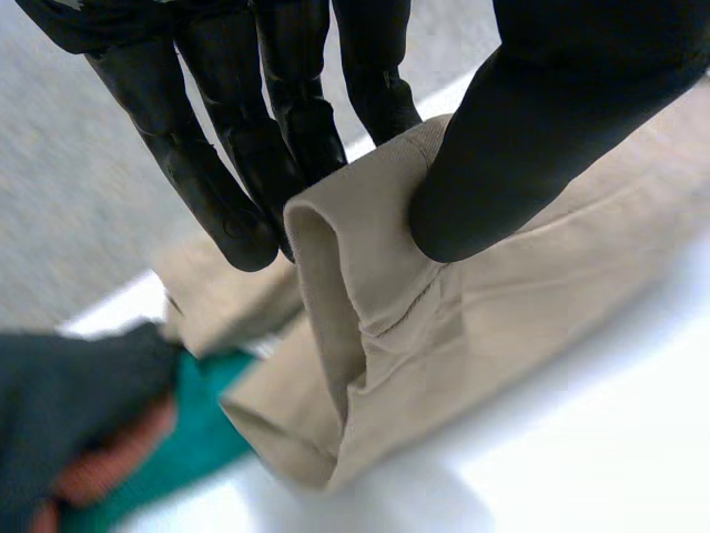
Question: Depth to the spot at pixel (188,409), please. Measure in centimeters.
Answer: 30.3 centimeters

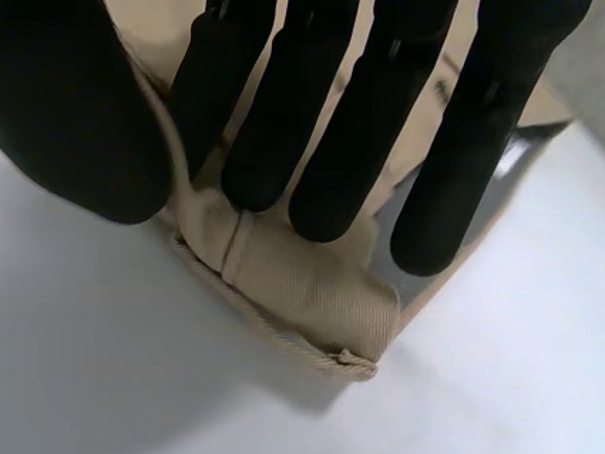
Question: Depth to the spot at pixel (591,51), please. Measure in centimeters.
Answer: 59.5 centimeters

